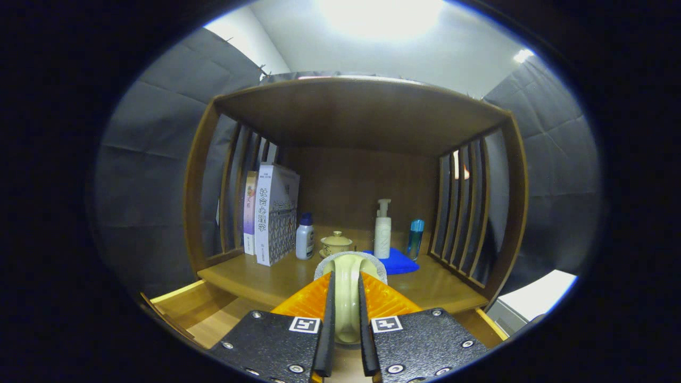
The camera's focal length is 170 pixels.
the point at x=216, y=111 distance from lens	224 mm
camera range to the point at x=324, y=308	79 mm
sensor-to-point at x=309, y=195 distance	545 mm
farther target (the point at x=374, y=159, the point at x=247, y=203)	The point at x=374, y=159
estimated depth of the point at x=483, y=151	267 mm
